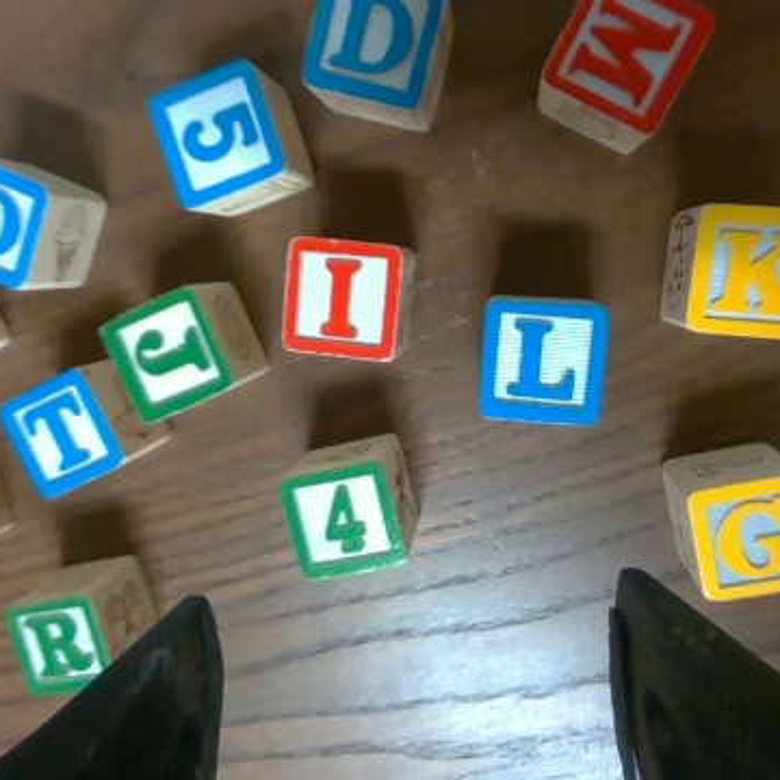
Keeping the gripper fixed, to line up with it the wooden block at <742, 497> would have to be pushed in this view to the left.
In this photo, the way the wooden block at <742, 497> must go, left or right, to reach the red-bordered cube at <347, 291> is left.
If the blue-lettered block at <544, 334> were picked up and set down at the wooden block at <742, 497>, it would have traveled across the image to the right.
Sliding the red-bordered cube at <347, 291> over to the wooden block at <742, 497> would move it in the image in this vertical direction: down.
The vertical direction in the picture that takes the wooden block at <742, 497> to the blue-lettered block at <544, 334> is up.
